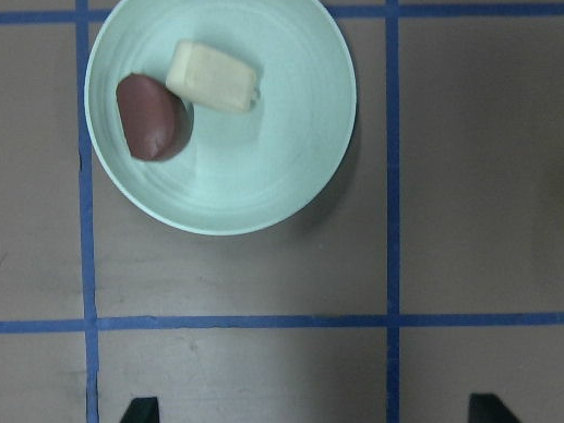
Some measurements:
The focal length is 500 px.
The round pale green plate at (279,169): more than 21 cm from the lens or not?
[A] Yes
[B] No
A
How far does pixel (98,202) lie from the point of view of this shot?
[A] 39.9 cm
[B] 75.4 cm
A
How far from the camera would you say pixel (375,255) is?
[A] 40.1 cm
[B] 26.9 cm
A
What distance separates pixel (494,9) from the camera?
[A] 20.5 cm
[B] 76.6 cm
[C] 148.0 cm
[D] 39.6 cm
D
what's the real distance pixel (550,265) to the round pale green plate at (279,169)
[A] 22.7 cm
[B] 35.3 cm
A
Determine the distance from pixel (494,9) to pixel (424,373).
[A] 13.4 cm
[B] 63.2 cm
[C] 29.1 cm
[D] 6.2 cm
C
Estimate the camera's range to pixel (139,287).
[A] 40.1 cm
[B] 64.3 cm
A
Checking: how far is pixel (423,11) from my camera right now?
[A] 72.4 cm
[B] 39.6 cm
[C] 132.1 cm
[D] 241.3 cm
B
